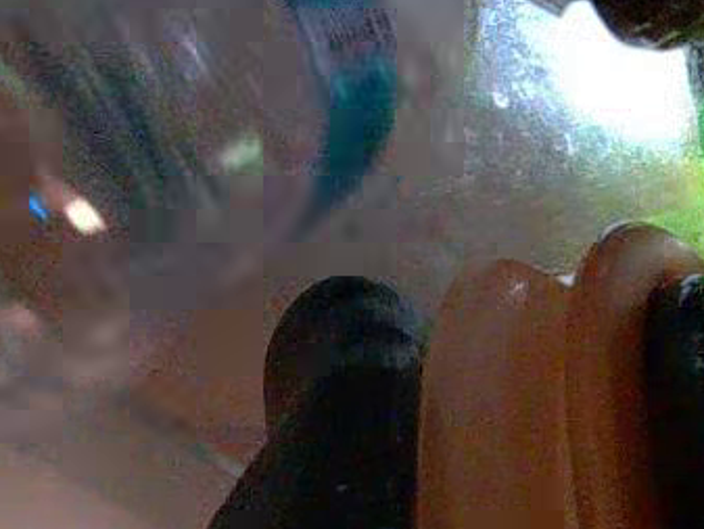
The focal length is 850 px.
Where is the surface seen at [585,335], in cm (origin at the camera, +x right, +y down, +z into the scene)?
(2.2, 0.7, 7.7)

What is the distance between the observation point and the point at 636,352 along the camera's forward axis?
0.078m

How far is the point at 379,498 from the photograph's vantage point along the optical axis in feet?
0.205

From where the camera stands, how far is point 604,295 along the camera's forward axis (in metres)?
0.081

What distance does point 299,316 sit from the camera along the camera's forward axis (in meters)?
0.089

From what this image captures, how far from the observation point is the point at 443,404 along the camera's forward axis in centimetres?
7.5

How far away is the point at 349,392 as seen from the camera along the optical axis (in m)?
0.074

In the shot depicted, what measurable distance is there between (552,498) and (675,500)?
1.0 centimetres

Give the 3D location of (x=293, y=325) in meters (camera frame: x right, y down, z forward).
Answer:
(-0.006, 0.006, 0.089)

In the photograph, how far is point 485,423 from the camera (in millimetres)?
72

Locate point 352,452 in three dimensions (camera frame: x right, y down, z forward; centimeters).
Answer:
(0.0, 1.5, 6.6)

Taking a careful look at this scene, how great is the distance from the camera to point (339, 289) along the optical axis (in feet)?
0.294

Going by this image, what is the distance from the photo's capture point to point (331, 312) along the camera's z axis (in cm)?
8.6
